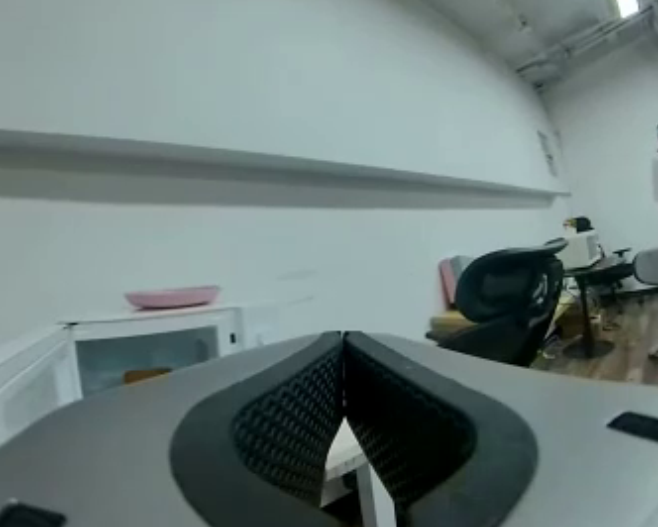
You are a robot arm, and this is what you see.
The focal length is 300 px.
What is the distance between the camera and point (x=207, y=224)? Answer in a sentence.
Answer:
Point (x=207, y=224) sits 102.6 centimeters from the camera.
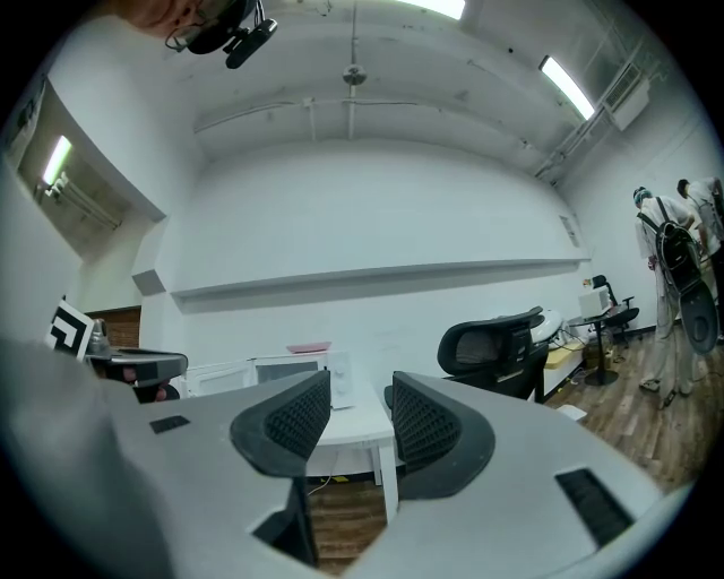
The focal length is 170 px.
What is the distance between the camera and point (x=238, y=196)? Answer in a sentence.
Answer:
Point (x=238, y=196) sits 123.3 centimeters from the camera.
